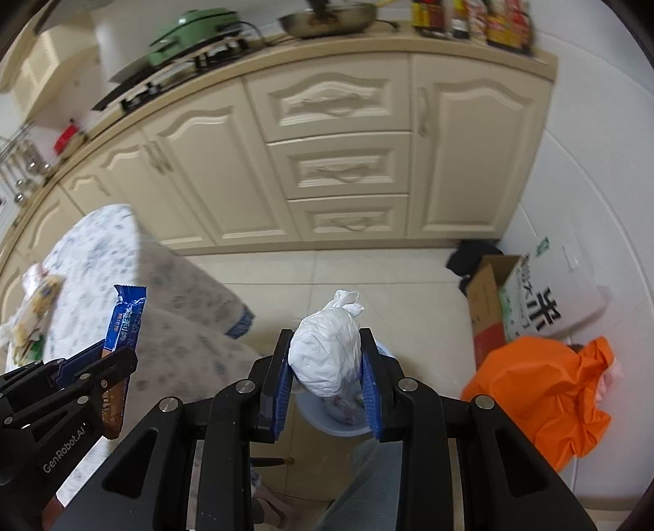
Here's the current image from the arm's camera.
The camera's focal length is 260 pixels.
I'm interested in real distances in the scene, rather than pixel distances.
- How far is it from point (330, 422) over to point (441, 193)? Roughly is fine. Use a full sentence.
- The segment joining point (330, 422) and point (441, 193) has a length of 76 centimeters.
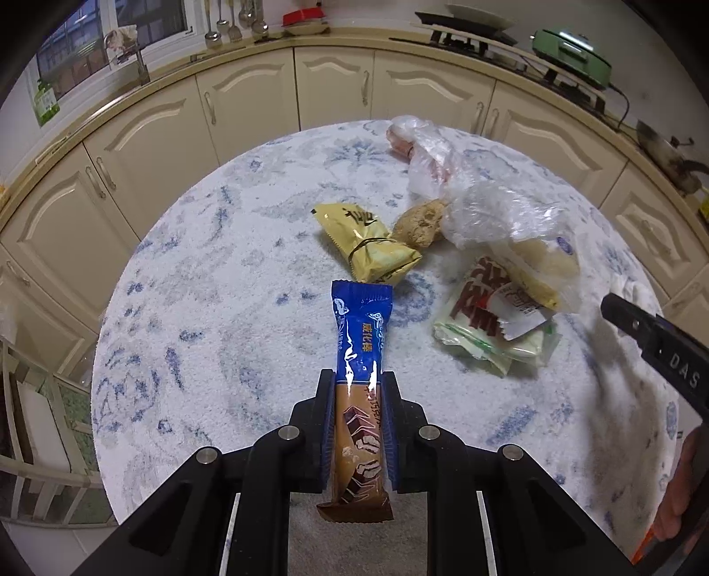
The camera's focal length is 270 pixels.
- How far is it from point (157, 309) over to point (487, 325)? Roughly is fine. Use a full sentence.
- The segment joining point (157, 309) and point (487, 325) has a length of 22 centimeters.
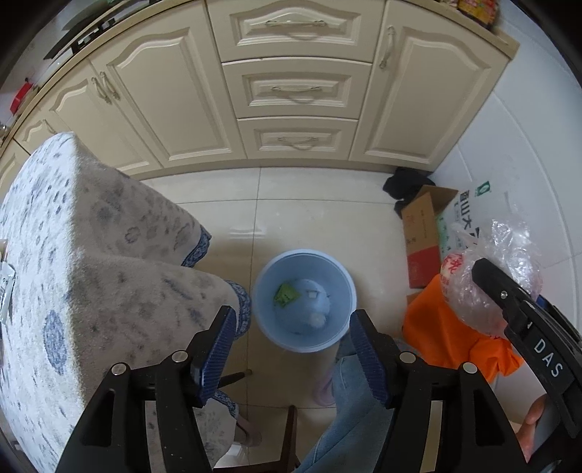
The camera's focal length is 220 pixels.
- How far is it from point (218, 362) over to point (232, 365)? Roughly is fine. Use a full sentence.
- The segment joining point (218, 362) and point (232, 365) has a length of 75 centimeters.
